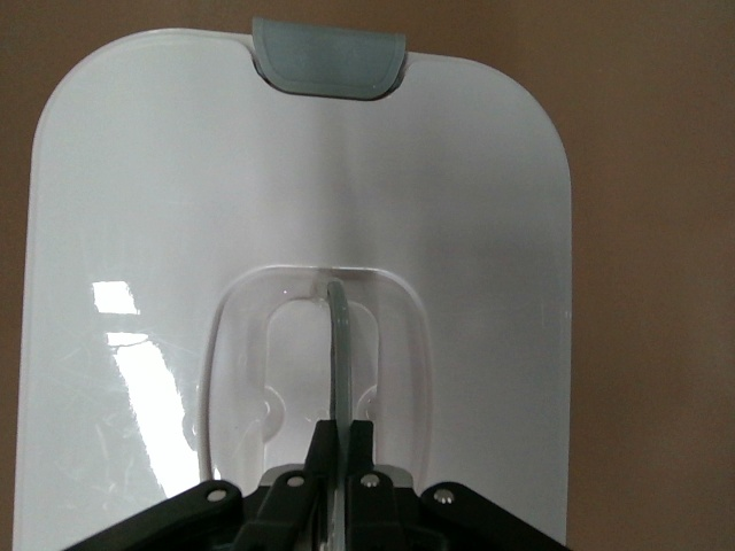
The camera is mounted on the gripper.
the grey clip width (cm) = 3
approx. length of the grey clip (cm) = 6
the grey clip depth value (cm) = 20
